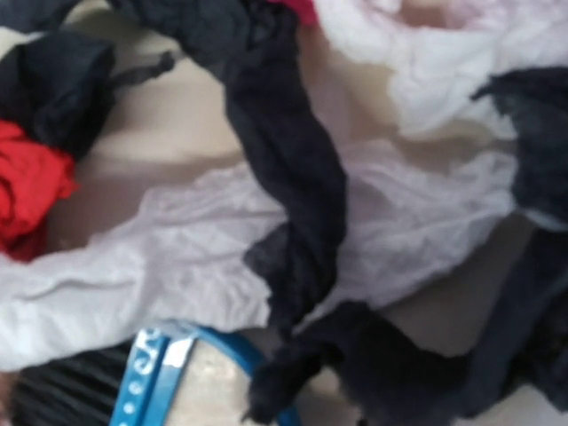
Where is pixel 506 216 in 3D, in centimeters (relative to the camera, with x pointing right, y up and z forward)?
(4.6, -0.1, 8.6)

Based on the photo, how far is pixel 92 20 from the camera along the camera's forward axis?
0.318 ft

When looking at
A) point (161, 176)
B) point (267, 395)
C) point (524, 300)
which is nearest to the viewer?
point (524, 300)

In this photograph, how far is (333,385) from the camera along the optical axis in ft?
0.329

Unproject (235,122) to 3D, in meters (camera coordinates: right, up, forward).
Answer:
(-0.007, 0.015, 0.075)

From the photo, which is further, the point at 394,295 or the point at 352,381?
the point at 394,295

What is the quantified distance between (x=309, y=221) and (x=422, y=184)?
0.077 ft

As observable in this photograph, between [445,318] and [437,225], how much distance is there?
2.2 cm

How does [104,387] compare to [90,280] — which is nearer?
[90,280]

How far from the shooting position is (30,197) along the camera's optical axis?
86 millimetres

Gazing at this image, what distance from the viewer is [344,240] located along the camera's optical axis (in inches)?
3.48

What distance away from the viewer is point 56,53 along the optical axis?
0.289ft

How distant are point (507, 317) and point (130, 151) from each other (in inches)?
3.27

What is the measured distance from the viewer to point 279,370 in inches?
3.23

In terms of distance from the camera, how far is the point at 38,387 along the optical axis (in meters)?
0.106

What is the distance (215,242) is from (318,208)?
0.023m

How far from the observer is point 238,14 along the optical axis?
7.9cm

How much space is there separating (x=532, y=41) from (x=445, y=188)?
3.1 cm

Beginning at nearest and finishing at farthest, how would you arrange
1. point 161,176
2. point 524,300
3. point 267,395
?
1. point 524,300
2. point 267,395
3. point 161,176

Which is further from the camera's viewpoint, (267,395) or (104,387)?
(104,387)

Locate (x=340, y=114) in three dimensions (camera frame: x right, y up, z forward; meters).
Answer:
(0.012, 0.020, 0.088)

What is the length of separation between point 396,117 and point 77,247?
0.264ft

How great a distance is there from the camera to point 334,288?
0.090 metres
